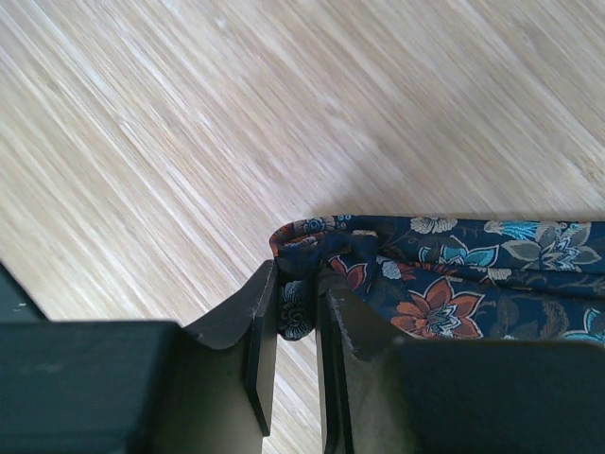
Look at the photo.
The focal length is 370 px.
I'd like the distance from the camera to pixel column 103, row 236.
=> 0.211 m
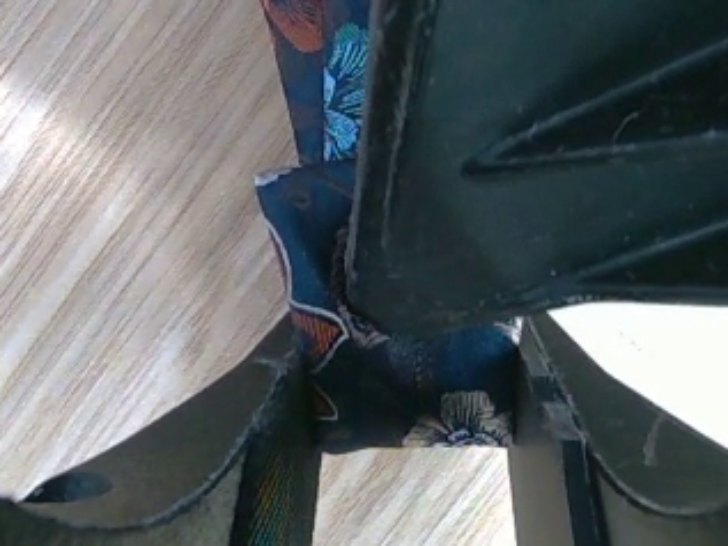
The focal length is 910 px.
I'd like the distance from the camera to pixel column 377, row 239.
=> 0.095 m
